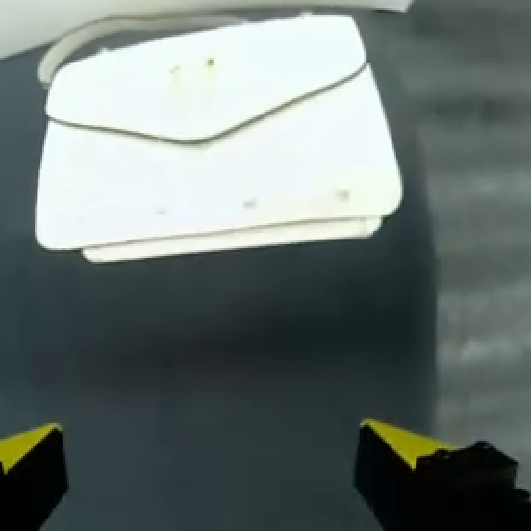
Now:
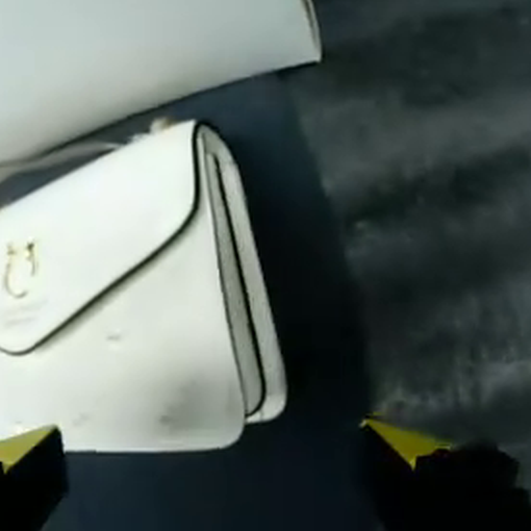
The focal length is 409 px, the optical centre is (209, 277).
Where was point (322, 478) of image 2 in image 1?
[392, 290]
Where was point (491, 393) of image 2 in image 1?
[501, 241]
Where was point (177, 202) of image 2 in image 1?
[351, 58]
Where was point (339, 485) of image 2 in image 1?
[405, 297]
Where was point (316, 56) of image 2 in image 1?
[403, 8]
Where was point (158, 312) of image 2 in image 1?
[330, 122]
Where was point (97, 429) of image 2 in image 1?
[266, 206]
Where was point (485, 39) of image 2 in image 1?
[506, 31]
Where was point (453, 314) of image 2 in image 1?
[478, 184]
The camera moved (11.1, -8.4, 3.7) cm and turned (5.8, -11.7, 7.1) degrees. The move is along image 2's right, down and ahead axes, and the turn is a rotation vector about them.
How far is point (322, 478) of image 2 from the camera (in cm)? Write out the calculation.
In image 1: (392, 290)
Lens distortion: too large to triangulate
Estimated depth ≈ 17.5 cm
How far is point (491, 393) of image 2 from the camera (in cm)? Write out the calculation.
In image 1: (501, 241)
Lens distortion: too large to triangulate
Estimated depth ≈ 14.7 cm
